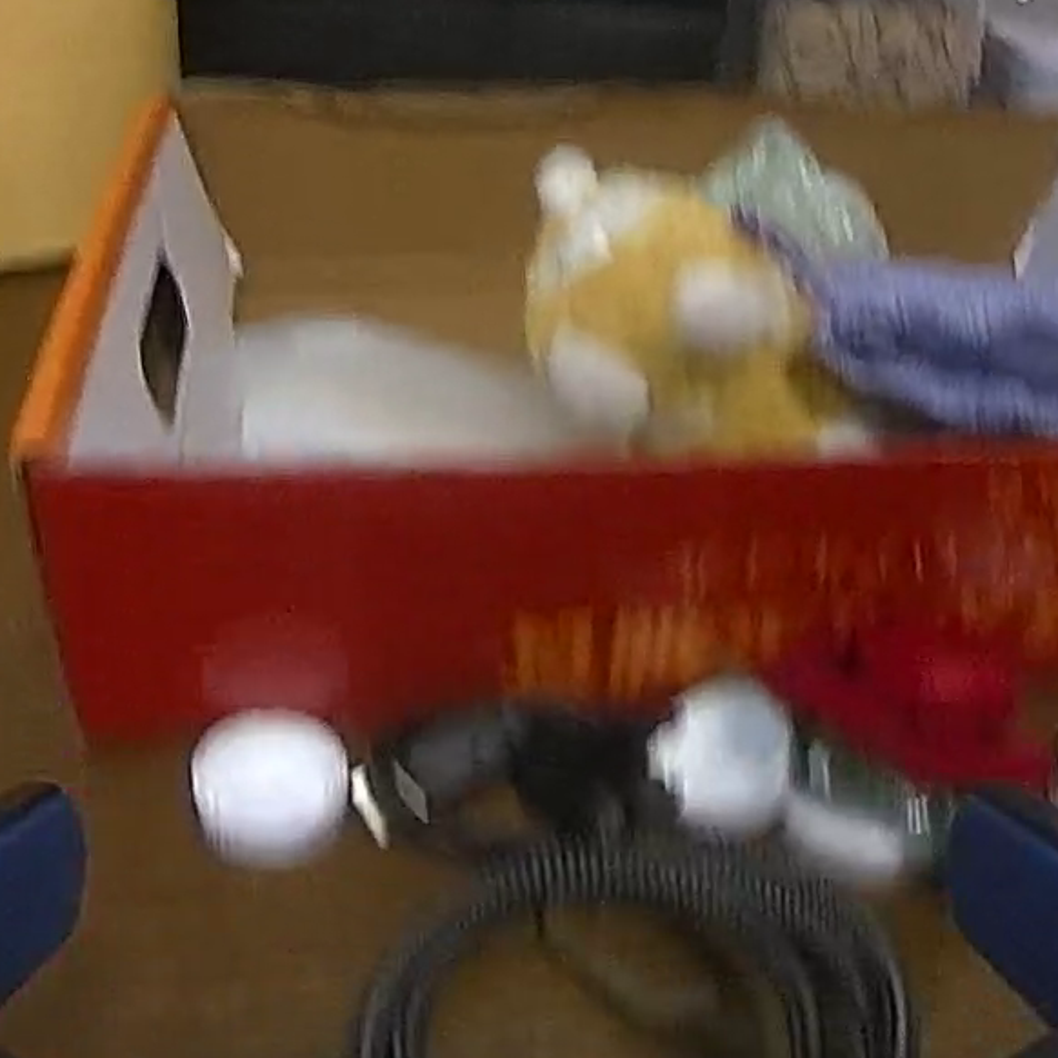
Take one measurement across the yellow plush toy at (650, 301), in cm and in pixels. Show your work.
Actual size ~ 6.1 cm
Endpoints: (528, 297), (808, 307)
Size in pixels = sqrt((808 - 528)**2 + (307 - 297)**2) = 280 px
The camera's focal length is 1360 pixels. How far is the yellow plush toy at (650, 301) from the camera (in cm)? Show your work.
Depth = focal length * actual size / size in pixels = 1360 * 6.1 / 280 = 29.6 cm
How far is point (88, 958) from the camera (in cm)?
22.2
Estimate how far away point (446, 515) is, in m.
0.240
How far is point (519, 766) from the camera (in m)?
0.257
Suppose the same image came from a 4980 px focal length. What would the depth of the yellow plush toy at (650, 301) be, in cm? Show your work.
Depth = focal length * actual size / size in pixels = 4980 * 6.1 / 280 = 108.5 cm
